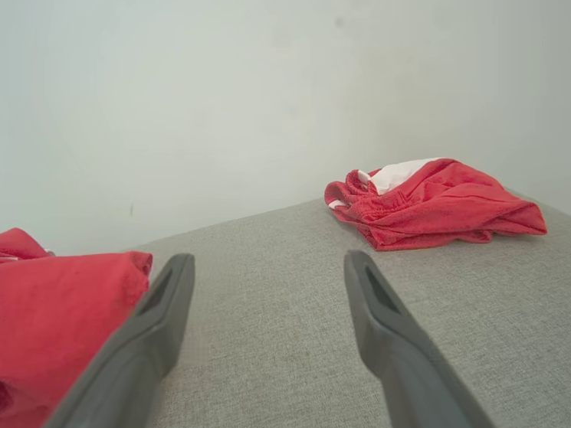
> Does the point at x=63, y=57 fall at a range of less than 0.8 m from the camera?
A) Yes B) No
A)
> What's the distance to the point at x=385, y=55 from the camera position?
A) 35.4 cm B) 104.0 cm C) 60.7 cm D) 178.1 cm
C)
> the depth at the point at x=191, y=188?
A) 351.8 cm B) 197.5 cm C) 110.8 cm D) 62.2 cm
D)
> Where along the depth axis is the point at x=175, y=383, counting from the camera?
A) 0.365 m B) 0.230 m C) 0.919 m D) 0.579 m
B)
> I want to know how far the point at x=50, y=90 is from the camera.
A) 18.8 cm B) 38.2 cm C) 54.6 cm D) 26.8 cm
C)
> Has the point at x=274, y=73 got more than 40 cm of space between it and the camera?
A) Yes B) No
A)
